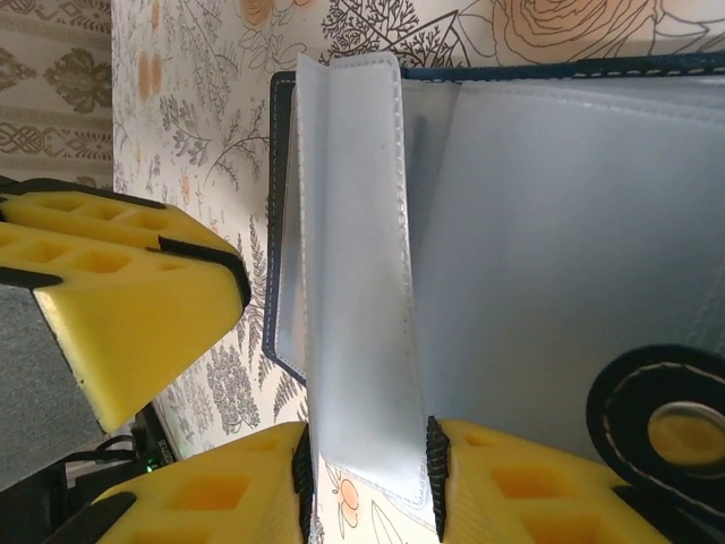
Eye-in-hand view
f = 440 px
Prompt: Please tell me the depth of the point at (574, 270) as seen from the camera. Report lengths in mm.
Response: 88 millimetres

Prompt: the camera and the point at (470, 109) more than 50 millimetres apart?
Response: yes

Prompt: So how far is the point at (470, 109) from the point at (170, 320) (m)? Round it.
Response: 0.08 metres

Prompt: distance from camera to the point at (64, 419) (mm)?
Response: 90 millimetres

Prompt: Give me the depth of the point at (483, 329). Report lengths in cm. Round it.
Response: 11 centimetres

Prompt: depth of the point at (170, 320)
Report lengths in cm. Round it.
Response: 10 centimetres

